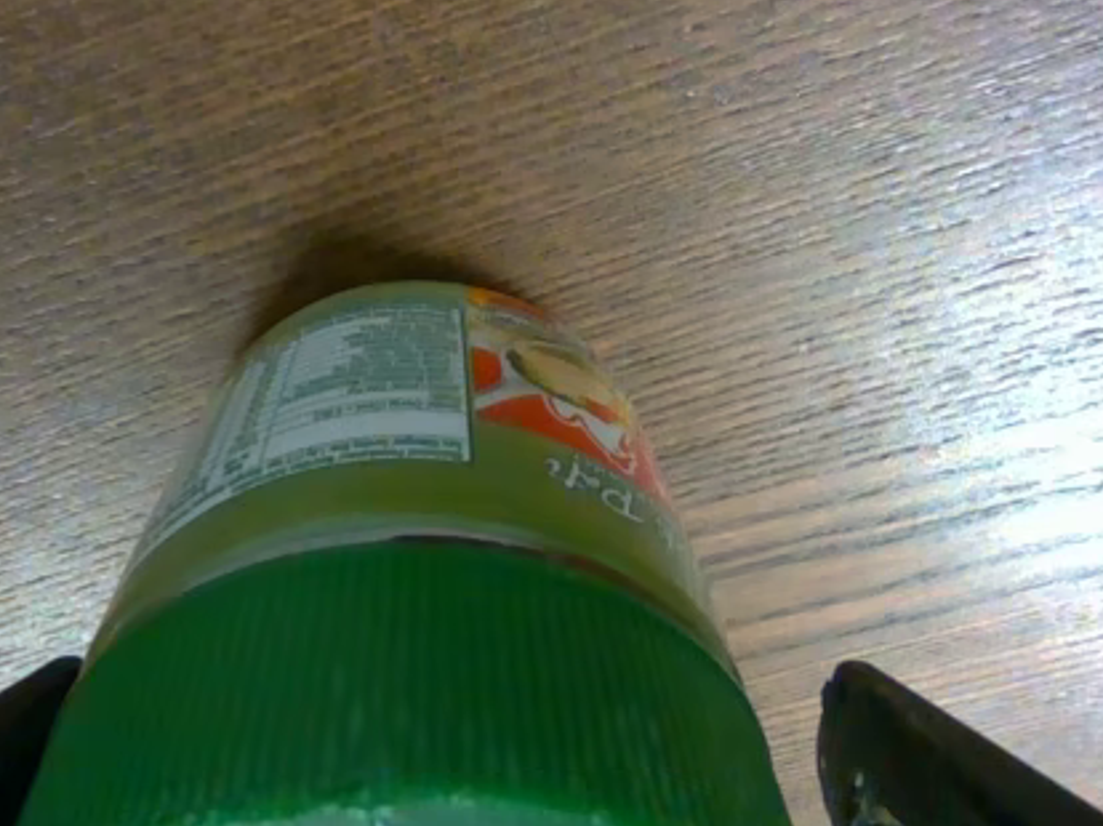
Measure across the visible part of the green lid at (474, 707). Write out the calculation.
True size ≈ 5.8 cm
Endpoints: (65, 707), (747, 707)
Size in pixels = 747 - 65 = 682 px
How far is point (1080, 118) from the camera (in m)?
0.112
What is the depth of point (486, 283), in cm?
12.3
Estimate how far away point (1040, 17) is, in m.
0.107
